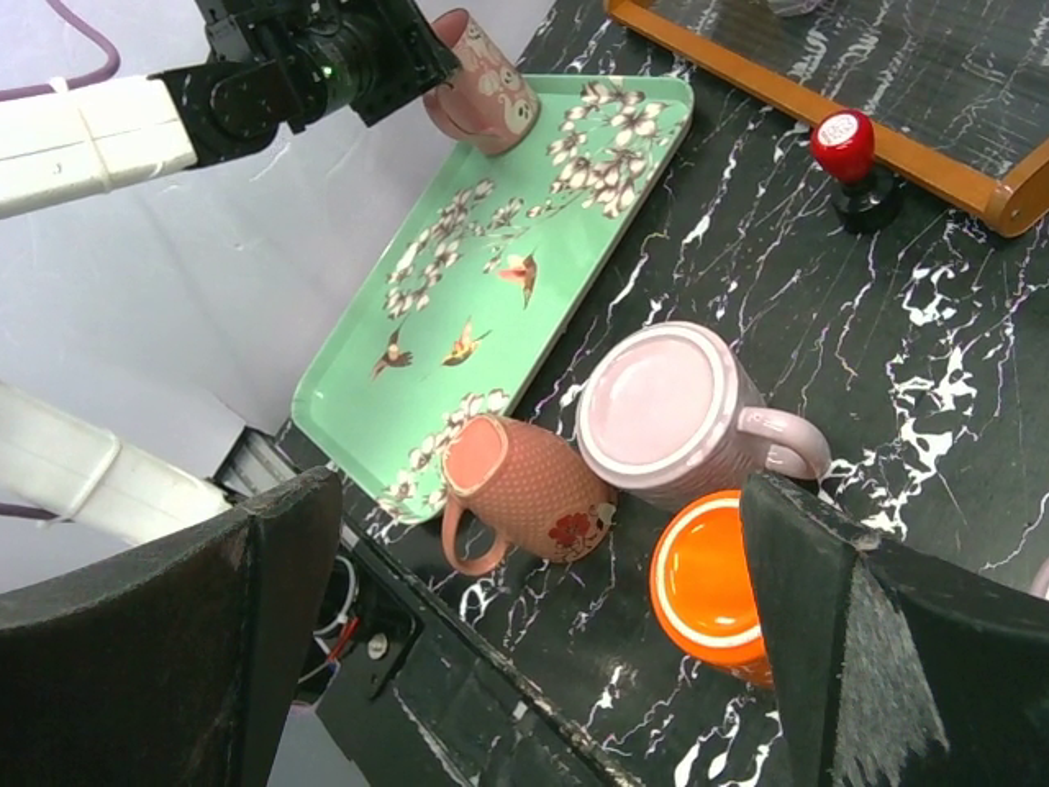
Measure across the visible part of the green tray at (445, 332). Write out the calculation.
Real span ≈ 45.0 cm
Edge pixels: (350, 476), (616, 77)
Apparent span = √((616 - 350)² + (476 - 77)²) = 480 px
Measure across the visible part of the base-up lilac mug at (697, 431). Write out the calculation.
Real span ≈ 8.6 cm
Edge pixels: (639, 495), (748, 378)
Apparent span = √((748 - 639)² + (495 - 378)²) = 160 px
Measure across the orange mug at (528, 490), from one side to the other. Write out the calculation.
Real span ≈ 8.6 cm
Edge pixels: (528, 423), (528, 551)
Apparent span = 551 - 423 = 128 px
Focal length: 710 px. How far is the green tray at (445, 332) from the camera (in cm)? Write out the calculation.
Distance = focal length × real span / apparent span = 710 × 45.0 / 480 = 66.6 cm
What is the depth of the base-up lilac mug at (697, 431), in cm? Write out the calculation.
Distance = focal length × real span / apparent span = 710 × 8.6 / 160 = 38.2 cm
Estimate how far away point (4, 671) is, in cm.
6.1
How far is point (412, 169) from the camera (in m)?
0.842
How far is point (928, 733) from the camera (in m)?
0.072
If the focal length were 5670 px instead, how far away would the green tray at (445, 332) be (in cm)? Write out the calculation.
Distance = focal length × real span / apparent span = 5670 × 45.0 / 480 = 531.6 cm
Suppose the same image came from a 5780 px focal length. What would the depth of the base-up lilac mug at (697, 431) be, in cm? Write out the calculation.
Distance = focal length × real span / apparent span = 5780 × 8.6 / 160 = 310.7 cm
